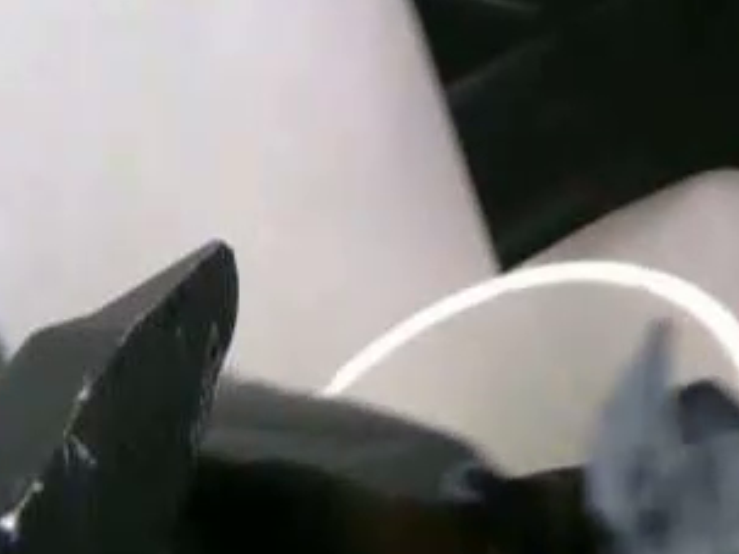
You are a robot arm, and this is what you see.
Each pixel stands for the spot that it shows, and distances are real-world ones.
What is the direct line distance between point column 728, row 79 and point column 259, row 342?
Straight line: 47.3 cm.
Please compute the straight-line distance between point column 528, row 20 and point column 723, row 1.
Close to 12.5 cm.
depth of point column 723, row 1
Maybe 46.0 cm.
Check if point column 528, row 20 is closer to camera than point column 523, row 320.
No.
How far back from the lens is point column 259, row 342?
Point column 259, row 342 sits about 78.4 cm away.
